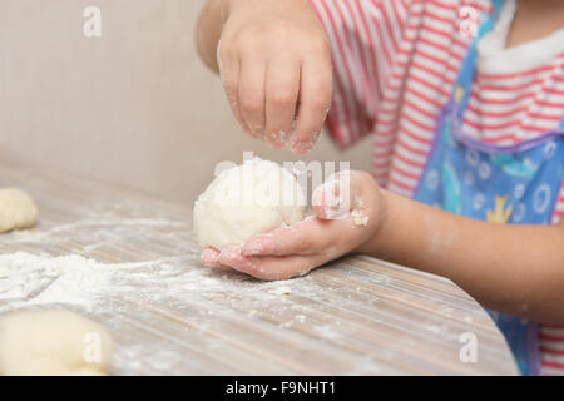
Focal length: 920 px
The ball of dough located at column 247, row 203 sits 0.568 m from the camera.
Taking its longest dimension, the ball of dough located at column 247, row 203 measures about 0.070 m.
